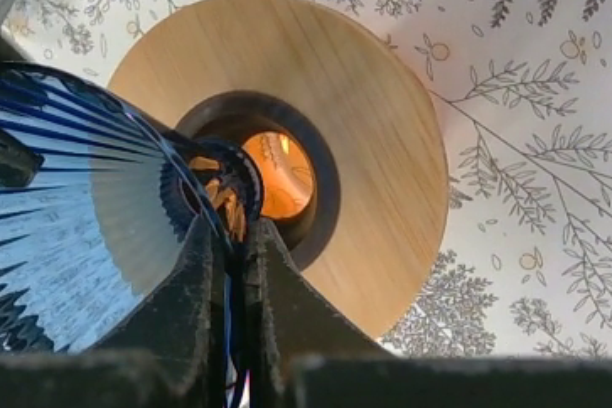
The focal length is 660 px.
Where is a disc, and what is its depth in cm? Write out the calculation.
Pixel: (376, 172)
Endpoints: (186, 6), (437, 251)
Span in the image = sqrt((437 - 186)^2 + (251 - 6)^2) = 351 px
Actual span ≈ 10.5 cm
Depth = focal length * actual span / span in the image = 660 * 10.5 / 351 = 19.7 cm
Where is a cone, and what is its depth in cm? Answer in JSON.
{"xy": [49, 238], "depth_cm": 17.8}
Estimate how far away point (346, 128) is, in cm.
19.1
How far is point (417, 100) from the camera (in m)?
0.181
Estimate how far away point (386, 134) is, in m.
0.186
